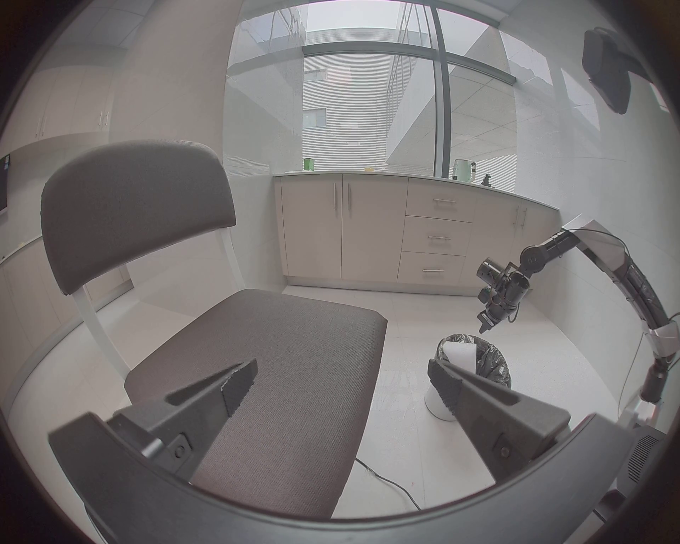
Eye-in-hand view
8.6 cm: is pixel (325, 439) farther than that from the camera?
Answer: Yes
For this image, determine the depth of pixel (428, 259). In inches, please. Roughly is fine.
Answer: ~44 in
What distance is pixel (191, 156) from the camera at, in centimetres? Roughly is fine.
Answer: ~26 cm
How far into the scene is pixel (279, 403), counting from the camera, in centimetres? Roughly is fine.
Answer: ~18 cm
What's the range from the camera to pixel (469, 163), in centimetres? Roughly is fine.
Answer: ~107 cm
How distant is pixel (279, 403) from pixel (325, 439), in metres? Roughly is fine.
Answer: ~0.07 m
